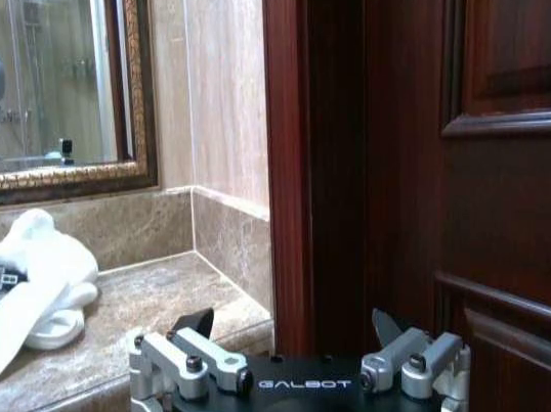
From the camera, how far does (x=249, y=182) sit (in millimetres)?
574

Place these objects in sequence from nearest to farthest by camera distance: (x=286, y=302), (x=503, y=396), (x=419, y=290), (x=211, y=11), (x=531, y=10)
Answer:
(x=531, y=10) < (x=503, y=396) < (x=419, y=290) < (x=286, y=302) < (x=211, y=11)

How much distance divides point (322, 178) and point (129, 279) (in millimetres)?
454

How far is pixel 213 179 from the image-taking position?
71.9 centimetres

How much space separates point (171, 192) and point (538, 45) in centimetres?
68.5

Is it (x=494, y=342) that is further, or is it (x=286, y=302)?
(x=286, y=302)

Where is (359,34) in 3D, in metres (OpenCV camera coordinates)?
(0.115, -0.175, 0.451)

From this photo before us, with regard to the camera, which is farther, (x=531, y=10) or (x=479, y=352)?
(x=479, y=352)

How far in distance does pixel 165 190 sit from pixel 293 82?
1.511ft

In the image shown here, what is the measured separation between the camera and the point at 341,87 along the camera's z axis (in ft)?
1.45

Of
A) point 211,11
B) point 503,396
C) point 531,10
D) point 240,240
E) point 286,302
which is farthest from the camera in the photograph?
point 211,11

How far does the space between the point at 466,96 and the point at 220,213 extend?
17.27 inches

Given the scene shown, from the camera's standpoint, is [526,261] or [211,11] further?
[211,11]

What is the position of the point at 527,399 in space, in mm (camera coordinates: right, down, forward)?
(246, 142, 321)

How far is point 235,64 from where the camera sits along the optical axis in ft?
1.94

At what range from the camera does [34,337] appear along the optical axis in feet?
1.45

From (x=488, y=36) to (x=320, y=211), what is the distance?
0.23 metres

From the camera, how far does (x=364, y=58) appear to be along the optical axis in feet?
1.50

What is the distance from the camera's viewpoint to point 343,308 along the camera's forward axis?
0.47 meters

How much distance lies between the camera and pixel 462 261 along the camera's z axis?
366 millimetres

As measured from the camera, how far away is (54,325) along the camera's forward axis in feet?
1.51

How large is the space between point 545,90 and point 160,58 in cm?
70.4

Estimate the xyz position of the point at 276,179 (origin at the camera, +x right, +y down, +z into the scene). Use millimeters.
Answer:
(2, -28, 465)
